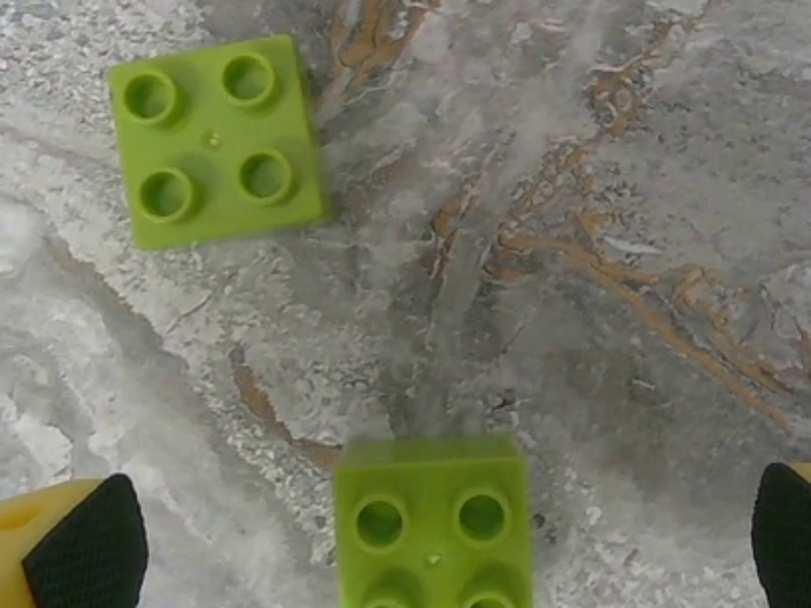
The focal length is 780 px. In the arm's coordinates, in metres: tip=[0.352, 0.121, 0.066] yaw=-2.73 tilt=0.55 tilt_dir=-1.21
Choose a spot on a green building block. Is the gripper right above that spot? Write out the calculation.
Green building block: pixel (432, 541)
Spot straight below the gripper: (440, 454)
Gap right in the image: about -0.002 m
Gap up in the image: about -0.014 m
Image right, in the arm's axes = (cos(yaw), sin(yaw)) = (cos(-2.73), sin(-2.73)) = (-0.916, -0.400)
Image up, in the arm's axes = (-sin(yaw), cos(yaw)) = (0.400, -0.916)
Move = gap right * image right + gap up * image up = -0.002 * (-0.916, -0.400) + (-0.014) * (0.400, -0.916) = (-0.004, 0.014) m
Goal = tip + move = (0.352, 0.121) + (-0.004, 0.014) = (0.348, 0.135) m
Length of the move = sqrt((-0.004)^2 + 0.014^2) = 0.015 m
Lined up (within 0.02 m)? 0.015 < 0.02, so yes
